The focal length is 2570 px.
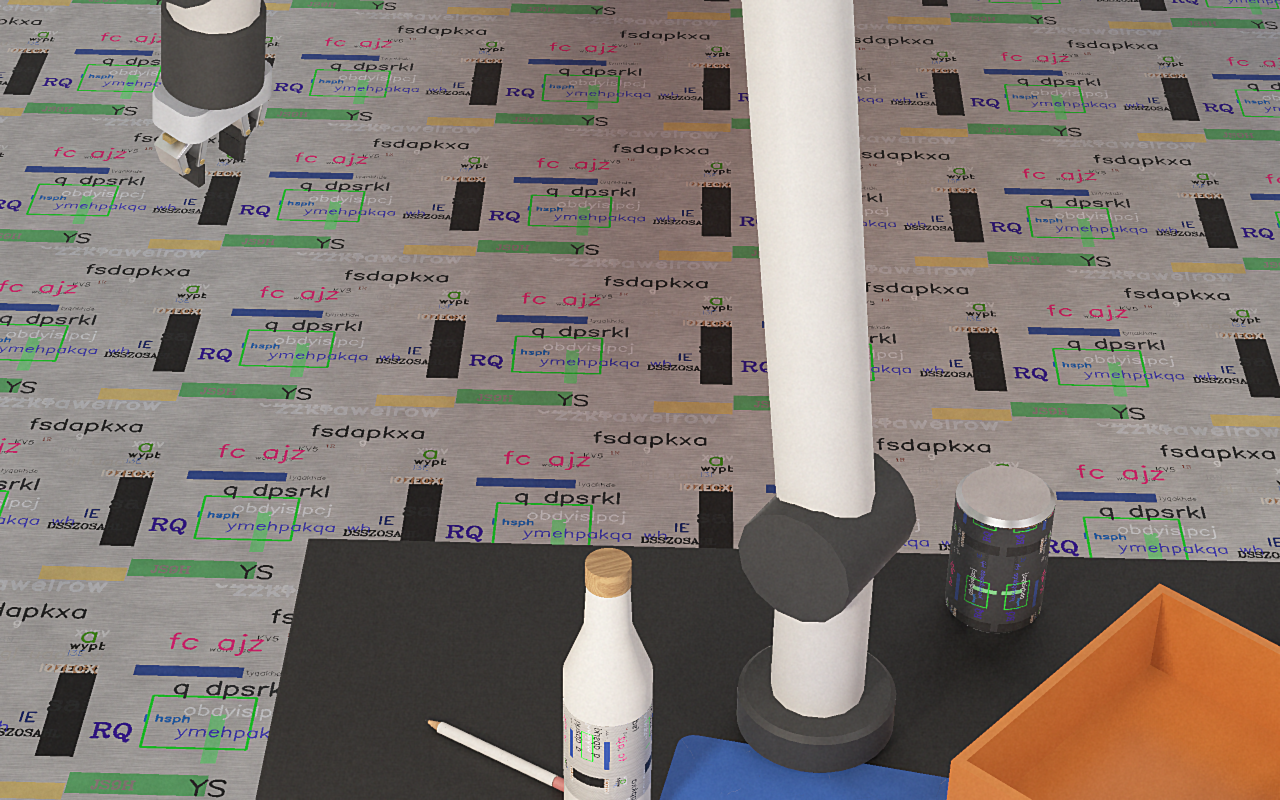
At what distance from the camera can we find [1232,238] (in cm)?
352.7

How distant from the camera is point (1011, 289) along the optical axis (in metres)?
3.419

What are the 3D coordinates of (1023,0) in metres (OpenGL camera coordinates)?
(0.611, 0.636, -4.090)

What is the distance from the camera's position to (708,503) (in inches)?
119.80

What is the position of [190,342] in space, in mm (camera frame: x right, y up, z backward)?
(-577, 74, -3299)

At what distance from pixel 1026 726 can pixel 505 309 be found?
5.504ft

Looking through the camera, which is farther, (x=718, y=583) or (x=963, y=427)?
(x=963, y=427)

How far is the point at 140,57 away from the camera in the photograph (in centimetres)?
390.7

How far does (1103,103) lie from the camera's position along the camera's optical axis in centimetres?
382.5

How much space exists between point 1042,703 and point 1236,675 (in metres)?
0.167

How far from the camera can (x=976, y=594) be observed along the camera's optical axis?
6.336ft

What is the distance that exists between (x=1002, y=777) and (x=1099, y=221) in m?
1.878

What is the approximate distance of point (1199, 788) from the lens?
1.814 metres

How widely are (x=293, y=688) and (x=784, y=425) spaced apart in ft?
1.476

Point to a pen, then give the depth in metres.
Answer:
(498, 754), 1.830 metres

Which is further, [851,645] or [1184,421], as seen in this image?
[1184,421]

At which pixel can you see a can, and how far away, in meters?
[999,549], 1.899 meters

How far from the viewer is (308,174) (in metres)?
3.636

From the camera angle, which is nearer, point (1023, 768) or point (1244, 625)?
point (1023, 768)
